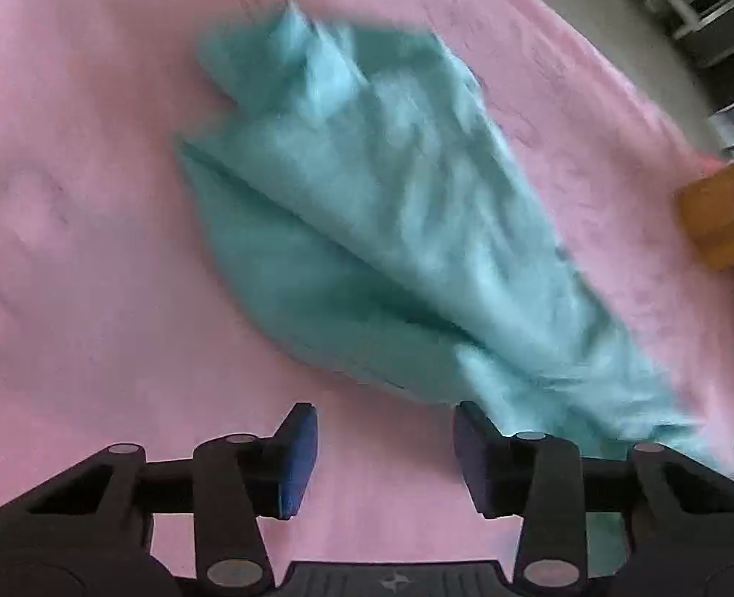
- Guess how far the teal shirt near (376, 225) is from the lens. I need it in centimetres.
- 20.0 cm or so.
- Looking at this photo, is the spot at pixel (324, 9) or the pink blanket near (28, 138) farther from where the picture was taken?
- It's the spot at pixel (324, 9).
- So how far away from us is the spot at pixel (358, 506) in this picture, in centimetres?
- Close to 20.0 cm.
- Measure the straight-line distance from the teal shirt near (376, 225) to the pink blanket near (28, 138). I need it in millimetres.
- roughly 142 mm
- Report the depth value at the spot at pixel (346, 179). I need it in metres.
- 0.203 m, roughly.
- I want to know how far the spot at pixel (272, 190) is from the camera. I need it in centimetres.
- 20.1 cm from the camera.
